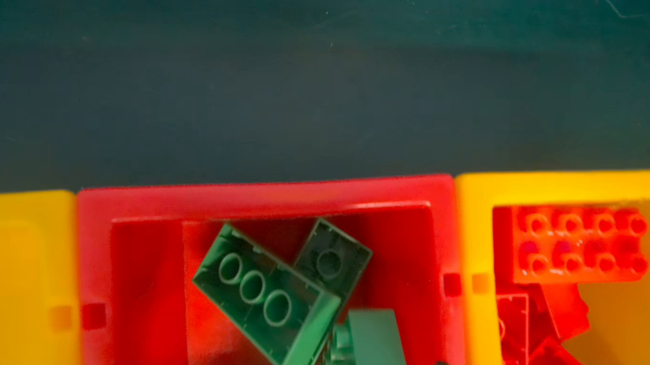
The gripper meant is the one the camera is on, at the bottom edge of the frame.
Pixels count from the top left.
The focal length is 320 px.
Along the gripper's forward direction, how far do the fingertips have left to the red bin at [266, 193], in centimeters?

2.7 cm

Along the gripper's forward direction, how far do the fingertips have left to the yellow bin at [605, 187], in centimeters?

4.1 cm

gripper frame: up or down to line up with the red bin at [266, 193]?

up

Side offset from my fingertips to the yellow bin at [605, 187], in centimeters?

right by 10.9 cm

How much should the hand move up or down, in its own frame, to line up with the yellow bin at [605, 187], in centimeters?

up by 3.3 cm

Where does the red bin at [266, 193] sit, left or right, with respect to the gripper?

left

